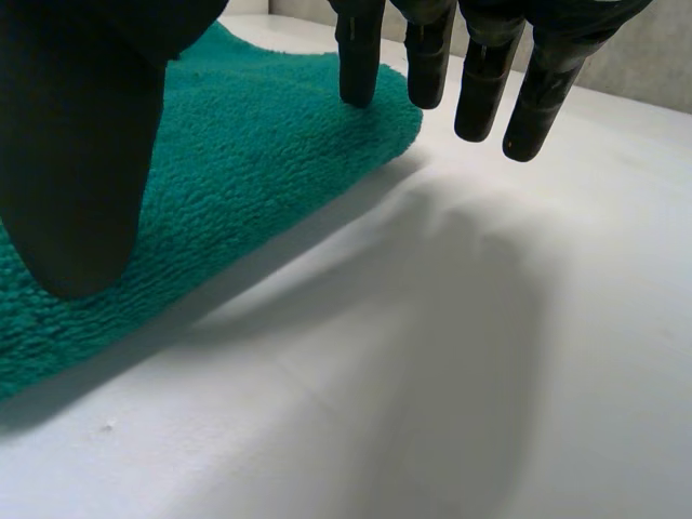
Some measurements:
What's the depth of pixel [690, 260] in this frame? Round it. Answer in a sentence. I'd say 9 inches.
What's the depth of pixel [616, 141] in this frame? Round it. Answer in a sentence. I'd say 15 inches.
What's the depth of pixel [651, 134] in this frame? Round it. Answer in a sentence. I'd say 15 inches.
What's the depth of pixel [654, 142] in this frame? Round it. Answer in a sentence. I'd say 15 inches.
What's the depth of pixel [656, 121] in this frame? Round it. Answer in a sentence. I'd say 17 inches.
